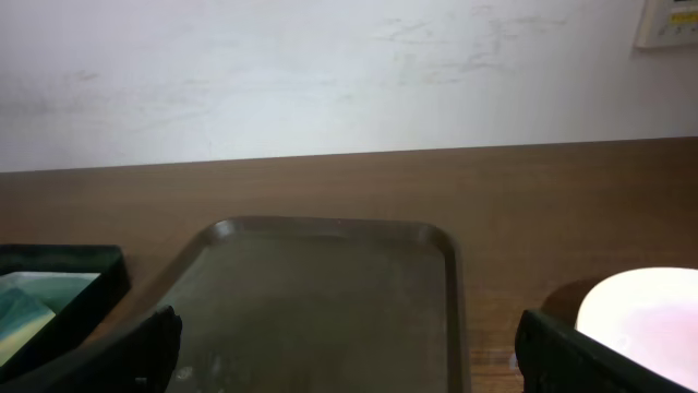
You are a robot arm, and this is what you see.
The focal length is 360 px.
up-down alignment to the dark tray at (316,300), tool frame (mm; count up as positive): -158
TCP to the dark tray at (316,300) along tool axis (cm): 19.0
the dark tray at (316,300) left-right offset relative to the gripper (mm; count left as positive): 29
